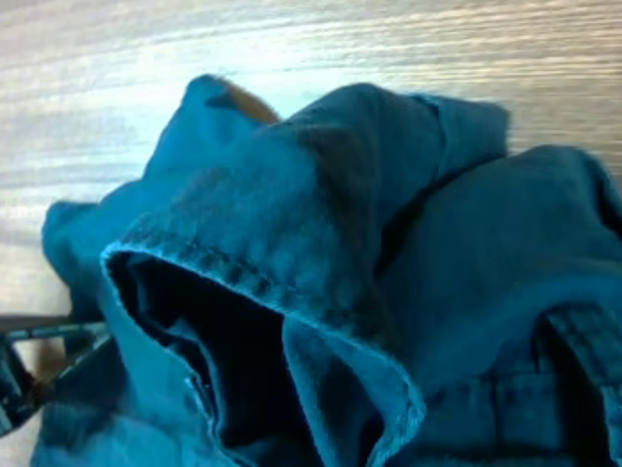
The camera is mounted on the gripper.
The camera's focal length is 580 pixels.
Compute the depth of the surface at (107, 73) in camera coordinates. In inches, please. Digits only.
16

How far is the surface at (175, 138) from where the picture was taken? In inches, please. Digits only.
14

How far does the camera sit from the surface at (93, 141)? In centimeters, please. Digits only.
42

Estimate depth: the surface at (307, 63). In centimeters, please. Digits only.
33

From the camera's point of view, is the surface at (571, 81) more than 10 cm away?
yes

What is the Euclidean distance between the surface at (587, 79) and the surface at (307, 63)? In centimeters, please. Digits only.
15

